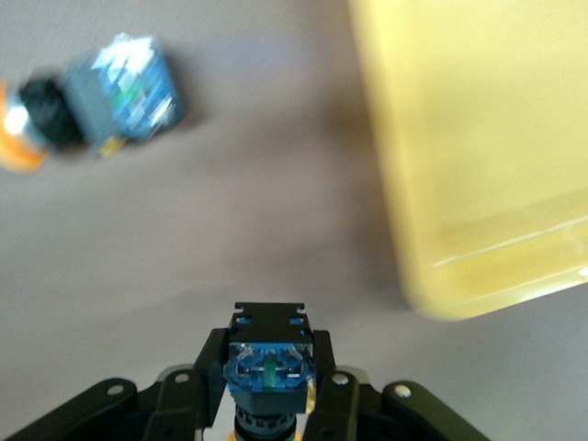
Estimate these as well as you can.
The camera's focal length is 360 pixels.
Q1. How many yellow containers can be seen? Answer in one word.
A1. One

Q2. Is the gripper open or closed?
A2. The gripper is closed around a part with a clear blue section.

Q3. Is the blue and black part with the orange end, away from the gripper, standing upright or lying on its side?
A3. lying on its side

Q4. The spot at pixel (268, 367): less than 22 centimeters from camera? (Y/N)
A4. Y

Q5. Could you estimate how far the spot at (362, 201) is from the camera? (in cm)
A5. 20.4

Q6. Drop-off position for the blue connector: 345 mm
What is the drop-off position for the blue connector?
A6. The drop-off position for the blue connector is 345 mm.

